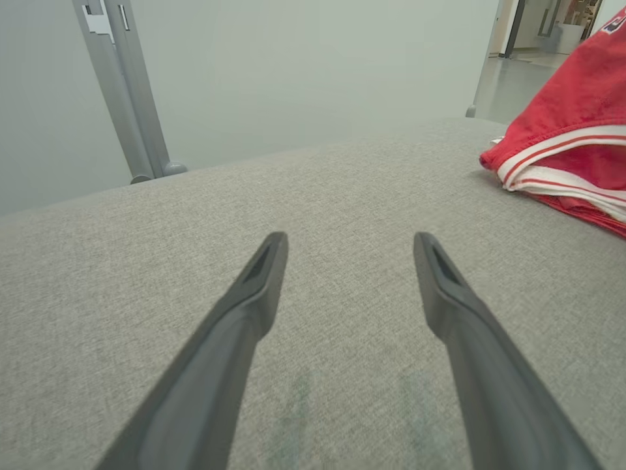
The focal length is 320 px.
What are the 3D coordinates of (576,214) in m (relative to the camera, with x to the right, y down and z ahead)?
(0.229, -0.018, 0.252)

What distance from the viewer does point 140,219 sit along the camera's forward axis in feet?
0.825

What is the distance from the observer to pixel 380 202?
0.265 m

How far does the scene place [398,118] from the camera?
89.6 centimetres

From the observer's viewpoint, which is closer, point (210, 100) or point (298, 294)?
point (298, 294)

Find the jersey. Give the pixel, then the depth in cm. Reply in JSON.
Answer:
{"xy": [608, 85], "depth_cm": 23.1}

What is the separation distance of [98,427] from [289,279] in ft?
0.350

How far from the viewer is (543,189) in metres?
0.265

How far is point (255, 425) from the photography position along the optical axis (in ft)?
0.429

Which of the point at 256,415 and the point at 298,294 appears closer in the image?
the point at 256,415

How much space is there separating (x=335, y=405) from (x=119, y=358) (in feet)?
0.335

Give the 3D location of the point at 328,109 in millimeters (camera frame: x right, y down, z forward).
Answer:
(43, -308, 761)

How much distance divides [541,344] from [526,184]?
172 mm

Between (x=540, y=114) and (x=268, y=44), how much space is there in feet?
1.719

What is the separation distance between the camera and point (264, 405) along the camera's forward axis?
13.7 cm

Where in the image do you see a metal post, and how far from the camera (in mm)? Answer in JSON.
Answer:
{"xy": [124, 91], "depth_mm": 537}

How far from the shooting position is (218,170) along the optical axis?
1.137 ft

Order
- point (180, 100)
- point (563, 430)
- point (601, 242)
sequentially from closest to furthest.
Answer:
point (563, 430)
point (601, 242)
point (180, 100)

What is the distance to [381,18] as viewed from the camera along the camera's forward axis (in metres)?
0.707
